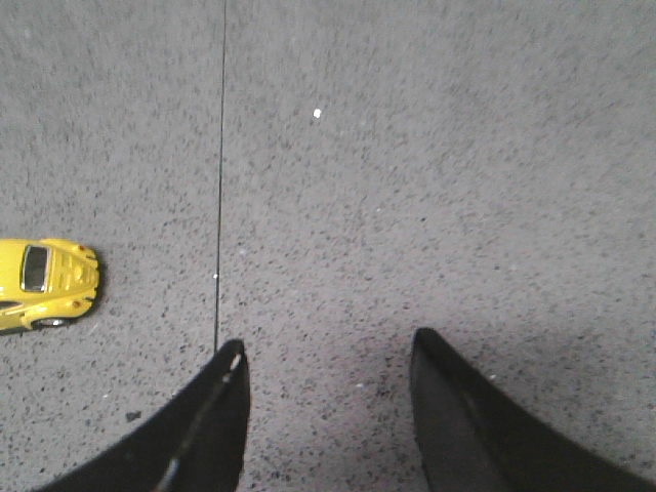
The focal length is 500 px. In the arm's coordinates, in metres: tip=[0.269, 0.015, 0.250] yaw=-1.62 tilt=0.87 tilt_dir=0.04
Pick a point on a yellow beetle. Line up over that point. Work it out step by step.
Yellow beetle: pixel (48, 276)
Going straight down, the gripper lands at: (369, 445)
Error right in the image ≈ -0.157 m
Error up in the image ≈ 0.080 m
Image right, in the arm's axes = (cos(yaw), sin(yaw)) = (cos(-1.62), sin(-1.62)) = (-0.049, -0.999)
Image up, in the arm's axes = (-sin(yaw), cos(yaw)) = (0.999, -0.049)
Move = error right × image right + error up × image up = -0.157 × (-0.049, -0.999) + 0.080 × (0.999, -0.049) = (0.088, 0.153) m
Target = tip + move = (0.269, 0.015) + (0.088, 0.153) = (0.357, 0.168) m
Length of the move = √(0.088² + 0.153²) = 0.177 m
Lined up before moving (within 0.02 m)? 0.177 ≥ 0.02, so no
